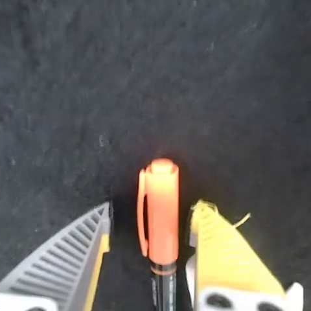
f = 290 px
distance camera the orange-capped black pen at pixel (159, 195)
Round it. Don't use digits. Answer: twelve centimetres
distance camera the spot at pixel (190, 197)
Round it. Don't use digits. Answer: thirteen centimetres
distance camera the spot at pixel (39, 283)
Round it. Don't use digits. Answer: eight centimetres
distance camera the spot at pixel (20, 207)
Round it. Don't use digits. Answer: twelve centimetres
